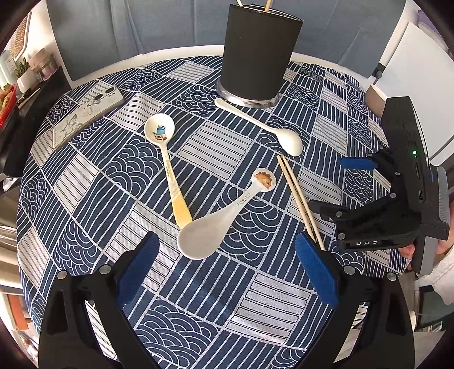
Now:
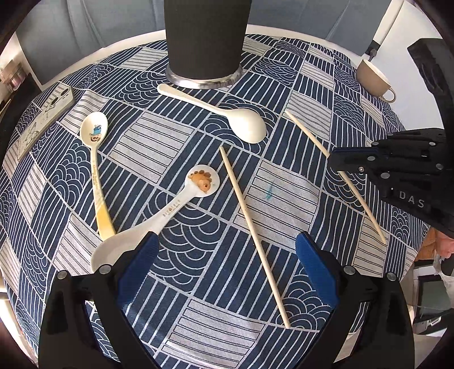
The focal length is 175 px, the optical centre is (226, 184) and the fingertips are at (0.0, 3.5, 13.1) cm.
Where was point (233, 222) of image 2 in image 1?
[287, 211]
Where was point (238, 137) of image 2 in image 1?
[285, 150]
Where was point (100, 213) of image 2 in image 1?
[177, 201]
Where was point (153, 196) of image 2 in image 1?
[225, 190]
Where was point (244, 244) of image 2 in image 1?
[295, 227]
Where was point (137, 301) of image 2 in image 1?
[208, 280]
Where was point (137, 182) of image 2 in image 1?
[210, 178]
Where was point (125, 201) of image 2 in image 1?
[199, 193]
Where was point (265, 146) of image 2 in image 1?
[303, 157]
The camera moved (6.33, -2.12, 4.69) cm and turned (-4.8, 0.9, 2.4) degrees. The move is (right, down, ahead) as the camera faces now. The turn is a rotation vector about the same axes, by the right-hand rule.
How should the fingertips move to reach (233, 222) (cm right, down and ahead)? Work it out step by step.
In image 1: (287, 211)
Lens distortion: too large to triangulate
Estimated depth ≈ 15.1 cm
Right of the camera = (x − centre x) × depth / focal length = (233 − 226) × 15.1 / 175 = 0.6 cm
Down from the camera = (y − centre y) × depth / focal length = (222 − 184) × 15.1 / 175 = 3.3 cm
From the fingertips = (right, down, depth) − fingertips = (0.6, 3.3, 15.1) − (0.0, 3.5, 13.1) = (0.6, -0.2, 2.0) cm
Would the fingertips close on that exact spot? no
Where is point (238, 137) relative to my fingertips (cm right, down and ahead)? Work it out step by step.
In image 1: (285, 150)
Lens distortion: too large to triangulate
Estimated depth ≈ 17.5 cm
Right of the camera ≈ 1.3 cm
Down from the camera ≈ -4.9 cm
From the fingertips = (right, down, depth) − fingertips = (1.3, -4.9, 17.5) − (0.0, 3.5, 13.1) = (1.3, -8.4, 4.4) cm
Would the fingertips close on that exact spot? no
